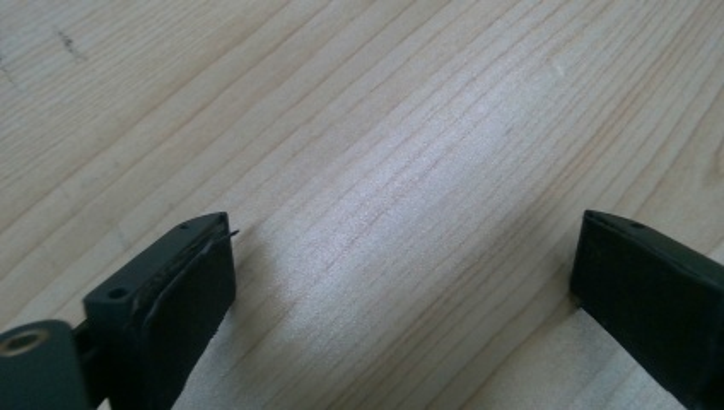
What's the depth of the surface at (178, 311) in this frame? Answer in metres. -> 0.064
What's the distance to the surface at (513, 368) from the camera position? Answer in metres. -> 0.092
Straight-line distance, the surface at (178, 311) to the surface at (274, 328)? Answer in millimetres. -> 36
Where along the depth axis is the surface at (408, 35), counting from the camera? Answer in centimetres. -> 11.9
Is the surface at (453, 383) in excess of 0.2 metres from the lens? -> No.
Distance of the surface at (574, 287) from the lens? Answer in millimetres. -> 95
